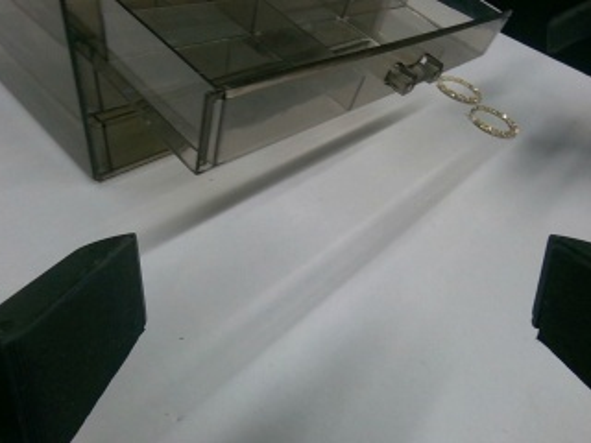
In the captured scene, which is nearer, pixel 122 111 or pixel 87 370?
pixel 87 370

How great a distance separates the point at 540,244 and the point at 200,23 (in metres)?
0.237

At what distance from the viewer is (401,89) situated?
0.174 m

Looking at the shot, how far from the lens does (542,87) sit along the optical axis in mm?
423

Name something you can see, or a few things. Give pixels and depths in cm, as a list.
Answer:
- small knob (412,72): 17.7 cm

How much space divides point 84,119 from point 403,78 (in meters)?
0.142

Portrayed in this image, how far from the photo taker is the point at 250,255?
0.197 m

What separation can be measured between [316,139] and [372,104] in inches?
3.04

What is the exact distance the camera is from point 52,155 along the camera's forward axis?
0.212m

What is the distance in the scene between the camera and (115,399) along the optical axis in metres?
0.143

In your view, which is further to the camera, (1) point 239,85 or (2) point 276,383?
(2) point 276,383

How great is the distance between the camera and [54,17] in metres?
0.151

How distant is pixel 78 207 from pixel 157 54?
10.4cm

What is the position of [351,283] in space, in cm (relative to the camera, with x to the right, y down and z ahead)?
(2.8, 3.1, 19.9)

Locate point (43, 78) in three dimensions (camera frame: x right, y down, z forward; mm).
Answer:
(-118, -67, 188)

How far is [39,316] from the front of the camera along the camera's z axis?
0.056 metres

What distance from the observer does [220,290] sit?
0.181m

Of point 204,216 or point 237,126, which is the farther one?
point 204,216
